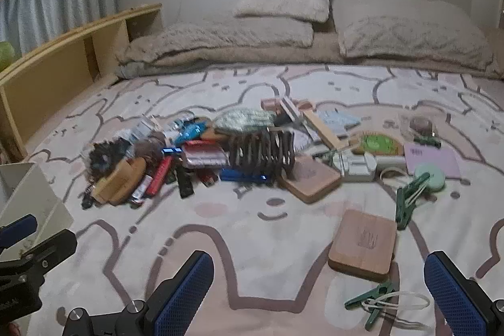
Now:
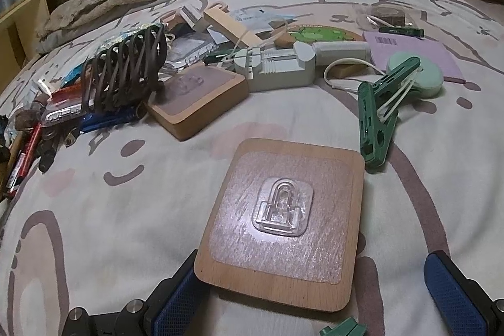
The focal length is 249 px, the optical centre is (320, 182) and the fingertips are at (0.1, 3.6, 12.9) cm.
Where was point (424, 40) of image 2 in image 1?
[440, 148]
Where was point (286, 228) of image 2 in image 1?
[367, 245]
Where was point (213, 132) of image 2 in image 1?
[325, 202]
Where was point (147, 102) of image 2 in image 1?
[281, 177]
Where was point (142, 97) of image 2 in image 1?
[275, 172]
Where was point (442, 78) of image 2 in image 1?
[445, 179]
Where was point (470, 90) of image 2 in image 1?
[462, 185]
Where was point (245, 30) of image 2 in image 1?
[331, 134]
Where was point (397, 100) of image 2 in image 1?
[415, 196]
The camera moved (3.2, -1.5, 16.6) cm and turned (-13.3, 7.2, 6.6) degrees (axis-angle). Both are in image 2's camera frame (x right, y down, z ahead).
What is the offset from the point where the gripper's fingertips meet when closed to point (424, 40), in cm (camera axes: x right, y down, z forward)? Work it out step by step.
Same point in image 1: (440, 148)
Lens distortion: too large to triangulate
Depth: about 22.5 cm
Right of the camera: about 11.4 cm
Down from the camera: about -15.7 cm
Offset = (right, down, depth) - fingertips = (11.4, -15.7, 22.5) - (0.1, 3.6, 12.9) = (11.3, -19.3, 9.6) cm
Between the fingers? no
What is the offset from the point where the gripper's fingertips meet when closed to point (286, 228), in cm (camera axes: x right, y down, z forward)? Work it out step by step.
Same point in image 1: (367, 245)
Lens distortion: small
Without the rotation = (367, 245) rotated by (13.3, -7.2, -6.6) degrees = (338, 182)
Shift in x = 338 - 286 = 52 px
Pixels from centre = 338 - 320 = 18 px
Depth = (focal length * move right - pixels from centre * move ahead) / shift = (249 * 3.2 - 18 * 16.6) / 52 = (796.8 - 298.8) / 52 = 498 / 52 = 9.6 cm
Right of the camera = (x - centre x) * depth / focal length = (286 - 320) * 9.6 / 249 = -1.3 cm
Down from the camera = (y - centre y) * depth / focal length = (228 - 182) * 9.6 / 249 = 1.8 cm
Offset = (right, down, depth) - fingertips = (-1.3, 1.8, 9.6) - (0.1, 3.6, 12.9) = (-1.4, -1.8, -3.3) cm
Between the fingers? no
